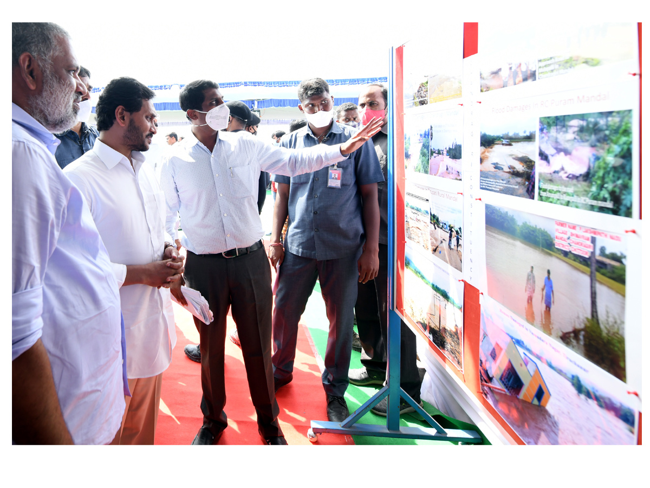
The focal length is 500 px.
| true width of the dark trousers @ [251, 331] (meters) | 0.3 |
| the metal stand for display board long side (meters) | 1.8 |
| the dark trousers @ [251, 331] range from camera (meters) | 2.4 |
